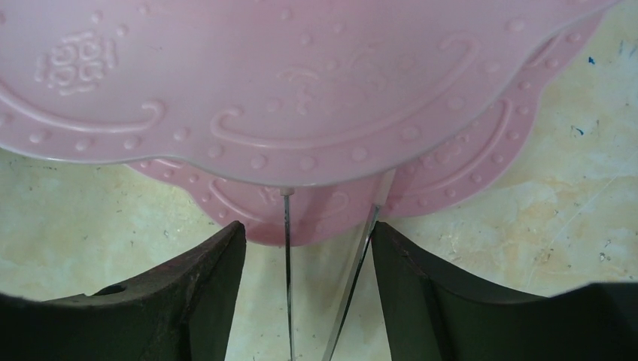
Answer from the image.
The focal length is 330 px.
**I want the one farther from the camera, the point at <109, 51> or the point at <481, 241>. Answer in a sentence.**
Of the point at <109, 51> and the point at <481, 241>, the one with the larger depth is the point at <481, 241>.

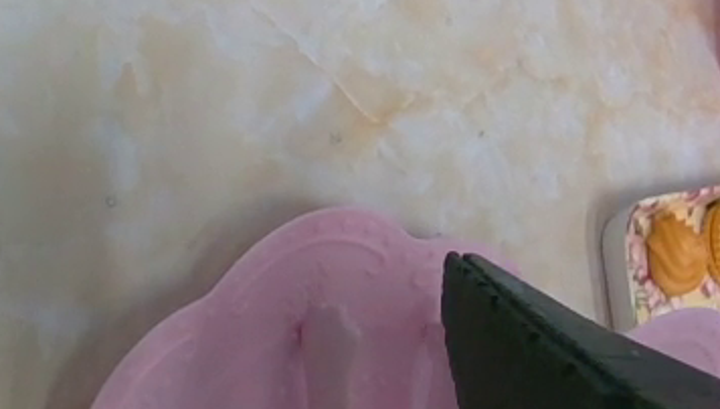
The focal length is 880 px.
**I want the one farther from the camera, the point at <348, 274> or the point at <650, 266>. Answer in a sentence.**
Of the point at <348, 274> and the point at <650, 266>, the one with the larger depth is the point at <650, 266>.

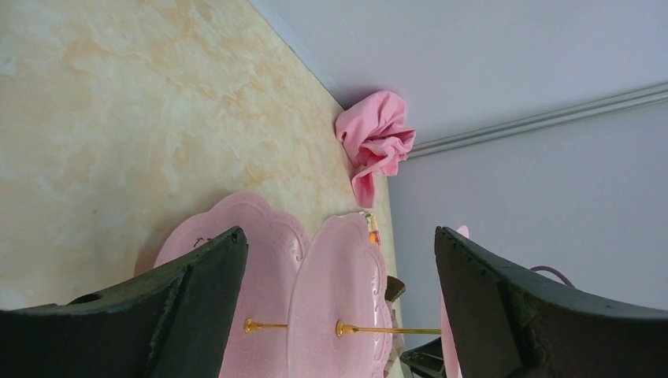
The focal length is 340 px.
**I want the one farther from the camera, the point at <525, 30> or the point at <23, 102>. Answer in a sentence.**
Of the point at <525, 30> and the point at <23, 102>, the one with the larger depth is the point at <525, 30>.

